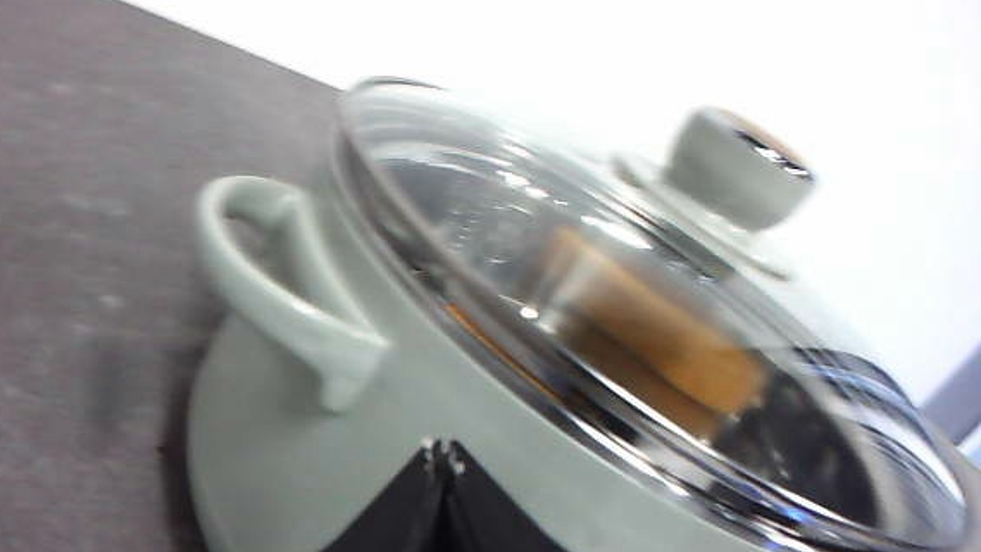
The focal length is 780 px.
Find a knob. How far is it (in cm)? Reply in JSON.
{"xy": [726, 163], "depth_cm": 23.6}
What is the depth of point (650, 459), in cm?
17.2
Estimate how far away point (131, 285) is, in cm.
36.0
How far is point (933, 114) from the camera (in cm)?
87.9
